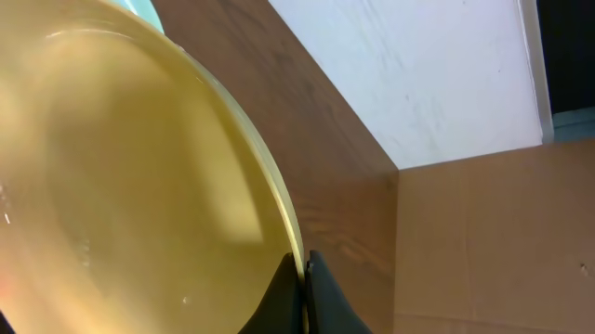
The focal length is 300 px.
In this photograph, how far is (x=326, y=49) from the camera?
24.14 inches

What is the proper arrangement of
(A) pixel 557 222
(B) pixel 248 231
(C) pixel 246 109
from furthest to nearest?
1. (A) pixel 557 222
2. (C) pixel 246 109
3. (B) pixel 248 231

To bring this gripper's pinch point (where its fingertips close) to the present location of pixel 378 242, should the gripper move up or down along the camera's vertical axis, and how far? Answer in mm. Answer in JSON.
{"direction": "down", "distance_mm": 145}

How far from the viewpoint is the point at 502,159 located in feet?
2.385

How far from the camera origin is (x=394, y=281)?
2.382 feet

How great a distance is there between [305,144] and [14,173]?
45.6 centimetres

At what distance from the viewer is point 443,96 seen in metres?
0.648

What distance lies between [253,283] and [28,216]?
0.103m

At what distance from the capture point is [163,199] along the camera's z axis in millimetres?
108

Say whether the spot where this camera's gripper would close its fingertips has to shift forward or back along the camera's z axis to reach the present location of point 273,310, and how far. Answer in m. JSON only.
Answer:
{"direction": "back", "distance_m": 0.033}

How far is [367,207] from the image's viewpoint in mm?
696

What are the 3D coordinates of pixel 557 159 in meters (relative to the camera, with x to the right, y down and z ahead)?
(0.578, -0.015, 0.658)

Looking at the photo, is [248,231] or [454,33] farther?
[454,33]

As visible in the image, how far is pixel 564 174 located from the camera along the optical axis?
633 mm

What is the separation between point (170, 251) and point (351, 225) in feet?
1.784

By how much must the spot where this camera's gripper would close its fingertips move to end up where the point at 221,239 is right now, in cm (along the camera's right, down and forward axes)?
(-2.5, -0.9, 1.1)

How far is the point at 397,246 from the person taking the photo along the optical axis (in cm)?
76.6

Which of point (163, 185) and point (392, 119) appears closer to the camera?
point (163, 185)

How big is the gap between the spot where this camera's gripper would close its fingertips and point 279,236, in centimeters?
1.3

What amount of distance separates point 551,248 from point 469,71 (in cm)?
37.9

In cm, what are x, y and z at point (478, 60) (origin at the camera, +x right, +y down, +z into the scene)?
(34.8, -19.9, 56.7)

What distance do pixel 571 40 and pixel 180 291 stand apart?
2.464 feet

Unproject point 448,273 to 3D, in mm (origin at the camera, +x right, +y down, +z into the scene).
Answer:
(343, 240, 668)

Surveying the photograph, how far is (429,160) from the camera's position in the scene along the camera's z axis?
2.716 feet

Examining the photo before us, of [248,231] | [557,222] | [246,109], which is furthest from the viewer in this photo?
[557,222]

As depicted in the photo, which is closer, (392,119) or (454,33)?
(454,33)

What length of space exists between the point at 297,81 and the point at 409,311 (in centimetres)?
56.1
